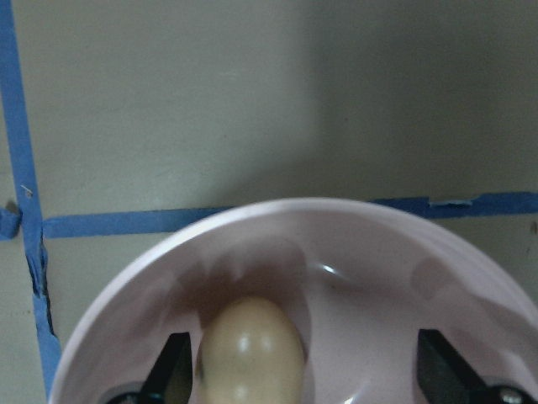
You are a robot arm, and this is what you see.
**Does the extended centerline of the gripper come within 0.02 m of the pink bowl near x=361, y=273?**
No.

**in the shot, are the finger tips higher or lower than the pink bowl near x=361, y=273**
Lower.

